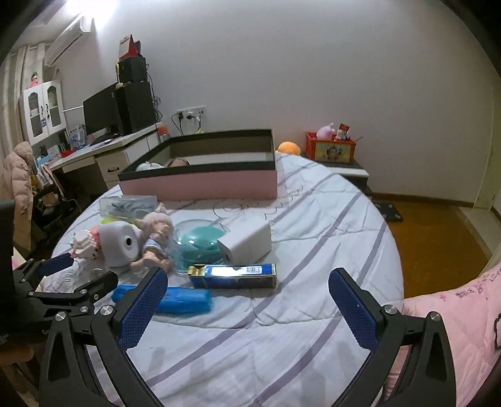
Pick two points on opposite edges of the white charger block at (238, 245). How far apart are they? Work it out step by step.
Actual size ≈ 5.2 cm
Edge pixels: (220, 252), (270, 234)
Apparent size = √((270 − 220)² + (252 − 234)²) = 53 px
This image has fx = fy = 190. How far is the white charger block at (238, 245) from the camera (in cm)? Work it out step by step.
Depth = focal length × actual size / apparent size = 190 × 5.2 / 53 = 18.6 cm
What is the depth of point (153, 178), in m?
0.287
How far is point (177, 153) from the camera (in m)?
0.484
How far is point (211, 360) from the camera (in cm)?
11.0
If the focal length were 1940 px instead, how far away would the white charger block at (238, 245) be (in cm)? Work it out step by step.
Depth = focal length × actual size / apparent size = 1940 × 5.2 / 53 = 190.3 cm
